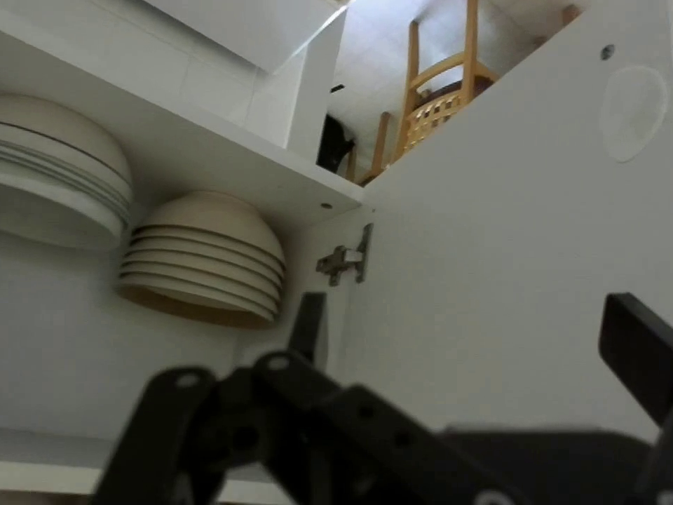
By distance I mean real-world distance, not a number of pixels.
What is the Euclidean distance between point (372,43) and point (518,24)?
Approx. 64.8 centimetres
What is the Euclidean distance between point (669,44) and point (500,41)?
Approx. 211.6 centimetres
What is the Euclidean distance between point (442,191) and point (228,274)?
Approx. 26.3 centimetres
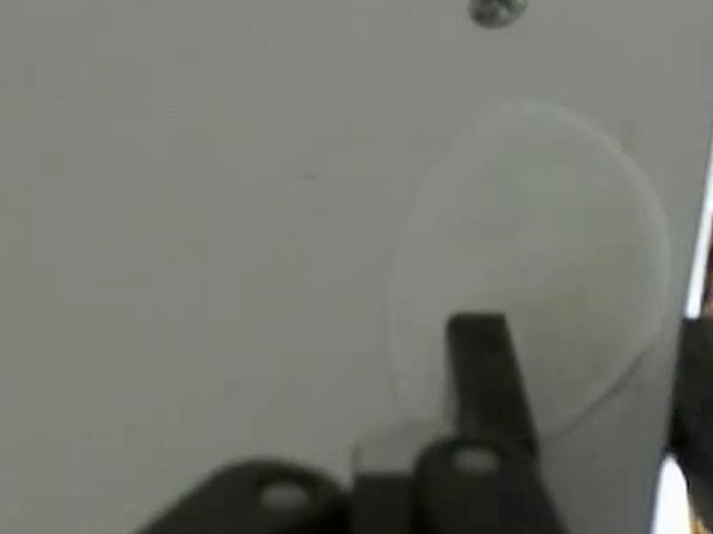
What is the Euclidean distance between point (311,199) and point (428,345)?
Approx. 2.9 centimetres
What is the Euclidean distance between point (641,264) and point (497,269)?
Approx. 1.9 centimetres
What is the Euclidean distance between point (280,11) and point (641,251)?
Approx. 6.9 centimetres
